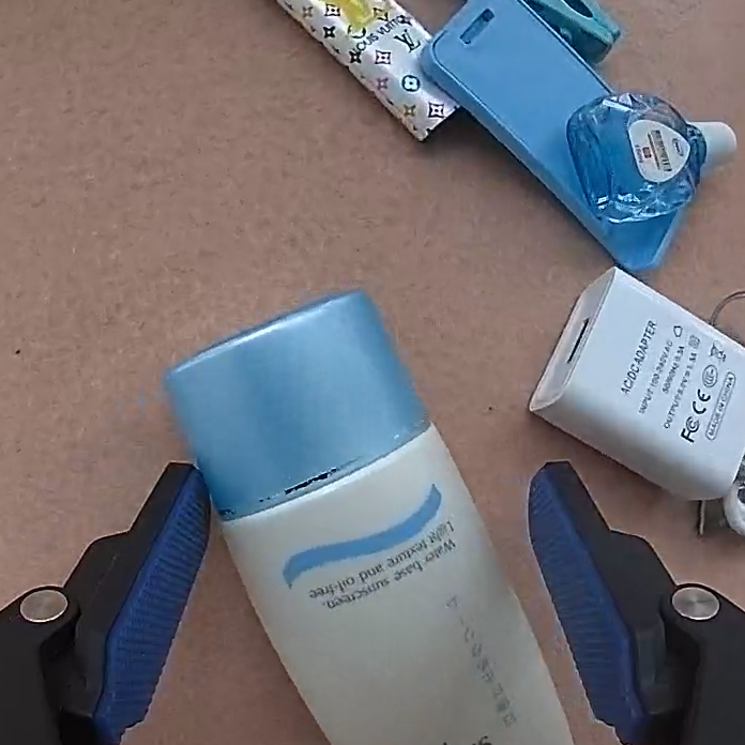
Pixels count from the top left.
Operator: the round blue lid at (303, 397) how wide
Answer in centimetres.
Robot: 2.8 centimetres
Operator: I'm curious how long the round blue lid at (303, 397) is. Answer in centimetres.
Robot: 4.0 centimetres
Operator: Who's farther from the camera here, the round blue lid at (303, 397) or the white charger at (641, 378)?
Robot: the white charger
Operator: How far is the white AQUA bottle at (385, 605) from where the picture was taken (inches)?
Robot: 4.0 inches
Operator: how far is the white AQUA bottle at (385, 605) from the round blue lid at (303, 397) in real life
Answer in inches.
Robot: 1.5 inches
